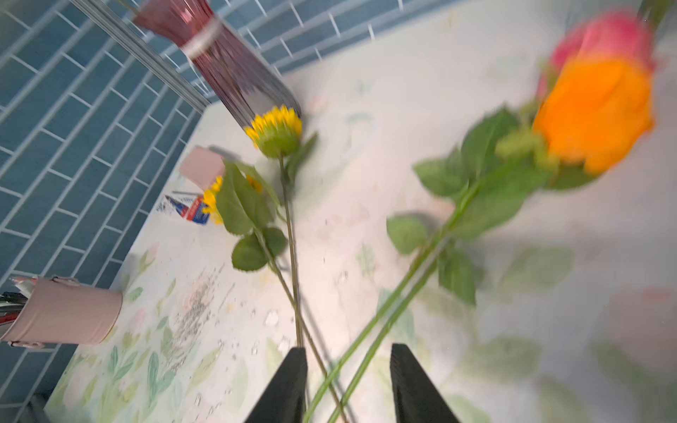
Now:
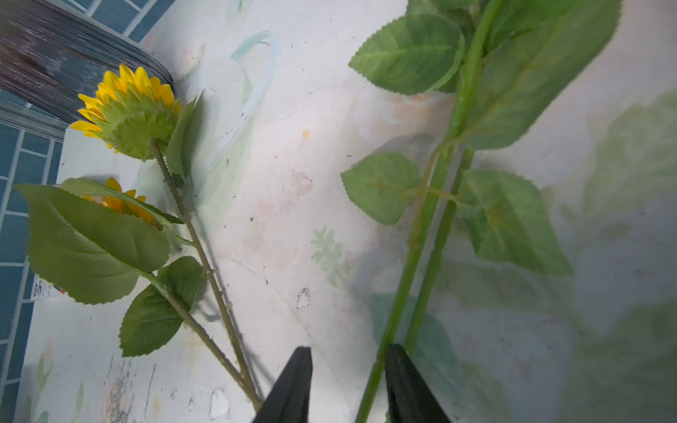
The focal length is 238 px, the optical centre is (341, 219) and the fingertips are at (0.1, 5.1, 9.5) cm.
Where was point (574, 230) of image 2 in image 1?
[490, 293]
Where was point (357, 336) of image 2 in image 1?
[367, 306]
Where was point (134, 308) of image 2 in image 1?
[241, 244]
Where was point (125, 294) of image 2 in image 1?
[243, 234]
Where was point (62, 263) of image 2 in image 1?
[225, 206]
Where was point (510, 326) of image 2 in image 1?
[444, 326]
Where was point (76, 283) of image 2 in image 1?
[227, 219]
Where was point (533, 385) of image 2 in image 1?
[445, 356]
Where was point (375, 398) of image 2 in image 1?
[364, 340]
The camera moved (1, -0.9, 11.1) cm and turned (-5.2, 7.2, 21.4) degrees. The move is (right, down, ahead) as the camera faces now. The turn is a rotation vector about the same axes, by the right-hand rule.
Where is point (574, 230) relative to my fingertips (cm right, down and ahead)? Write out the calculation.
Match in image 1: (490, 293)
Lens distortion: small
Without the rotation = (490, 293) rotated by (5.2, -7.2, -21.4) degrees = (461, 217)
Shift in x = 461 - 574 = -113 px
Pixels from centre = 461 - 341 = 120 px
Depth = (focal length * move right - pixels from centre * move ahead) / shift = (238 * 1 - 120 * 11.1) / (-113) = (238 - 1332) / (-113) = -1094 / (-113) = 9.7 cm
Right of the camera = (x - centre x) * depth / focal length = (574 - 341) * 9.7 / 238 = 9.5 cm
Down from the camera = (y - centre y) * depth / focal length = (230 - 219) * 9.7 / 238 = 0.4 cm
Offset = (right, down, depth) - fingertips = (9.5, 0.4, 9.7) - (0.1, 5.1, 9.5) = (9.4, -4.7, 0.2) cm
Is that point where the fingertips would close? no
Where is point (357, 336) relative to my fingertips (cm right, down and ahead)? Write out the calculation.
Match in image 1: (367, 306)
Lens distortion: small
Without the rotation = (367, 306) rotated by (5.2, -7.2, -21.4) degrees = (362, 272)
Shift in y = 272 - 336 = -64 px
Pixels from centre = 272 - 219 = 53 px
Depth = (focal length * move down - pixels from centre * move ahead) / shift = (238 * (-0.9) - 53 * 11.1) / (-64) = (-214.2 - 588.3) / (-64) = -802.5 / (-64) = 12.5 cm
Right of the camera ~ 0.8 cm
Down from the camera ~ 5.7 cm
Offset = (right, down, depth) - fingertips = (0.8, 5.7, 12.5) - (0.1, 5.1, 9.5) = (0.7, 0.6, 3.0) cm
Is that point where the fingertips would close? no
